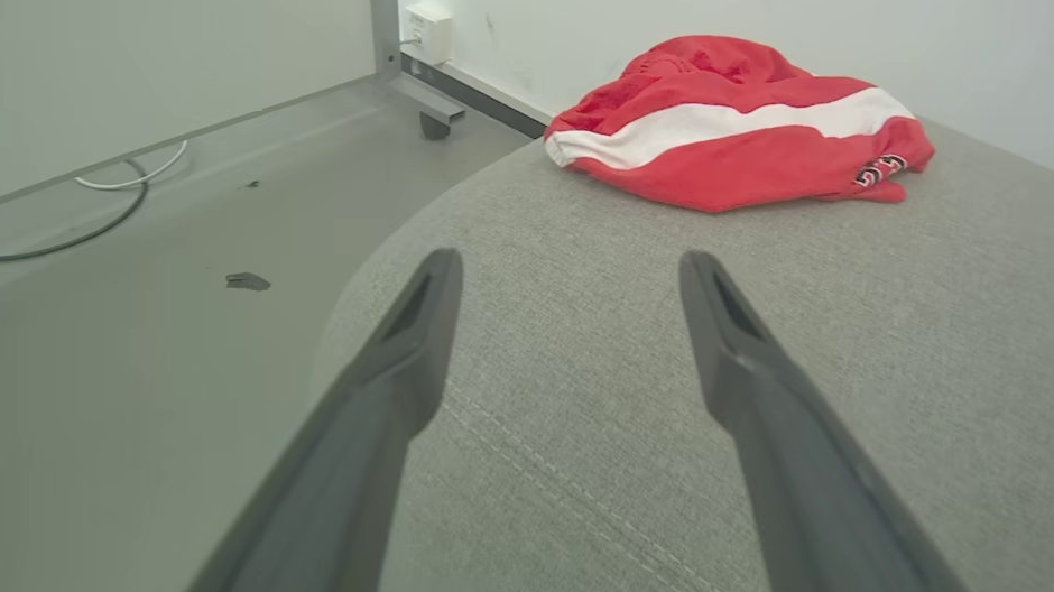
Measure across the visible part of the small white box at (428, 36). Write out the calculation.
Real size ≈ 10.0 cm
Edges: (428, 5), (428, 62)
Apparent size = 62 − 5 = 57 px
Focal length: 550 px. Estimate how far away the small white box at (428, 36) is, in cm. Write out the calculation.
Distance from the camera = focal length × real size / apparent size = 550 × 10.0 / 57 = 96.5 cm
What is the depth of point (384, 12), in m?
0.88
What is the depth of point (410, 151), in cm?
94.5
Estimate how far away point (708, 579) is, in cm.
19.1
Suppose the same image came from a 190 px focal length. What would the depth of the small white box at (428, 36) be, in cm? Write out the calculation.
Distance from the camera = focal length × real size / apparent size = 190 × 10.0 / 57 = 33.3 cm
